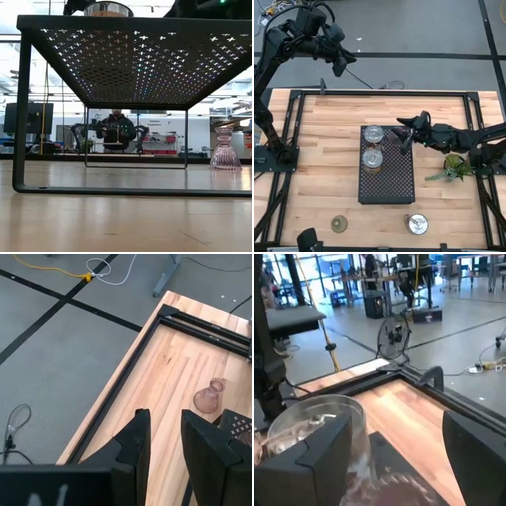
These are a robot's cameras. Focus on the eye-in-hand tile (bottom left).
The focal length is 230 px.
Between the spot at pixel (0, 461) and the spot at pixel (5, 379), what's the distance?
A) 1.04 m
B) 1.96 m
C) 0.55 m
C

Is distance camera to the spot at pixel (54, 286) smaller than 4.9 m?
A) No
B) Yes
B

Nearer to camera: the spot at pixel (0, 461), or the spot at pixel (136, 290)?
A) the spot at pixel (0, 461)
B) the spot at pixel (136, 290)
A

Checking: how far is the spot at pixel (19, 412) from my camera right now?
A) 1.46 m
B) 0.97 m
A

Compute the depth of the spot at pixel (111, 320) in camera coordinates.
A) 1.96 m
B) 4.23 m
A

